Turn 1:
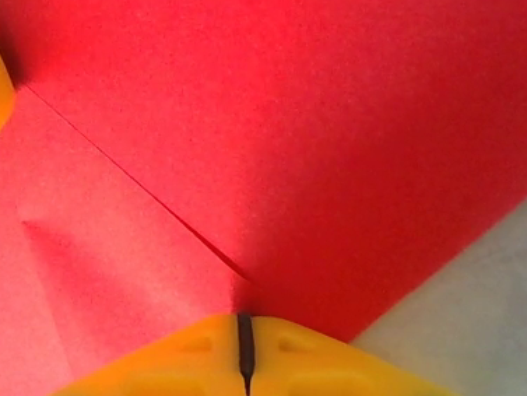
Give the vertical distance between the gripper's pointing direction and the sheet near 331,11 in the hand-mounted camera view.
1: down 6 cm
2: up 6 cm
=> 2
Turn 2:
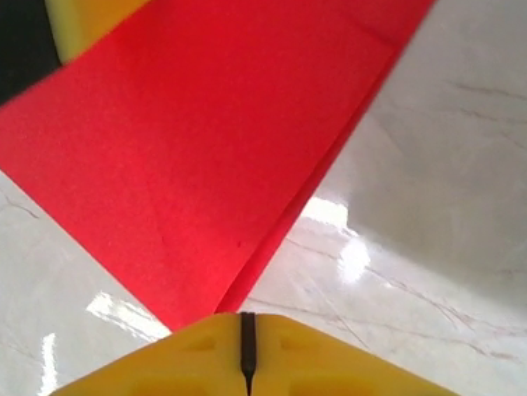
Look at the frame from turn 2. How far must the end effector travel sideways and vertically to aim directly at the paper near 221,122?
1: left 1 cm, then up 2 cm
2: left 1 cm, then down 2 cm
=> 1
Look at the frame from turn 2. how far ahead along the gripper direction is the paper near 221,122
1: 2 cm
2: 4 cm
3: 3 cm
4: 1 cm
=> 2
